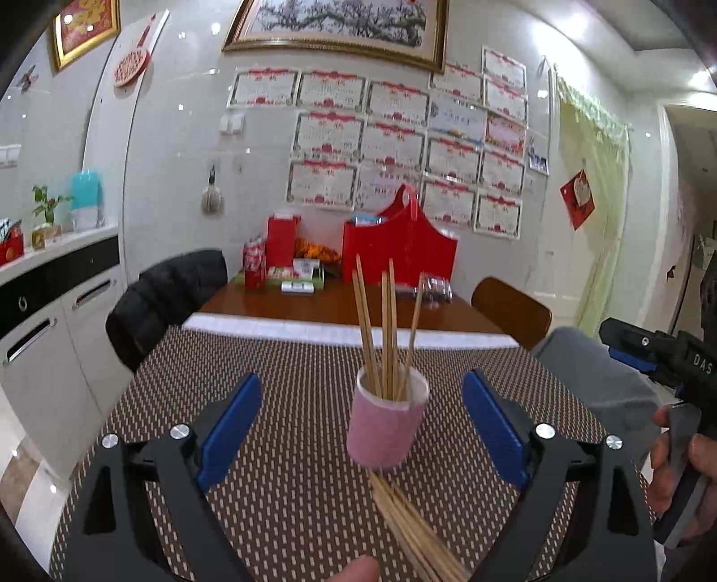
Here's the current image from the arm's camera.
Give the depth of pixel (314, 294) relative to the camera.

31.3 in

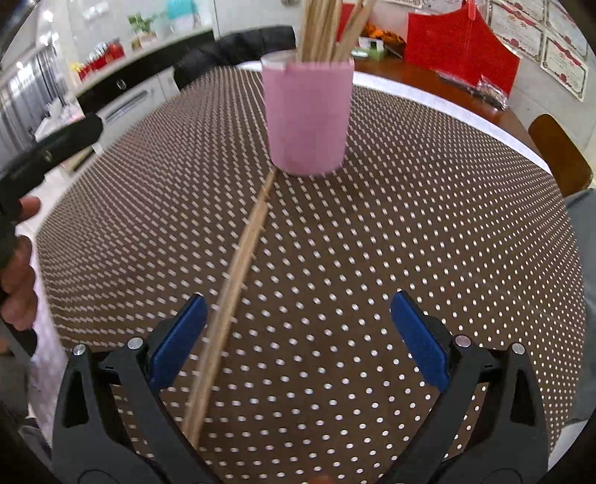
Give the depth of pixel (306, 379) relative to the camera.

4.8 in

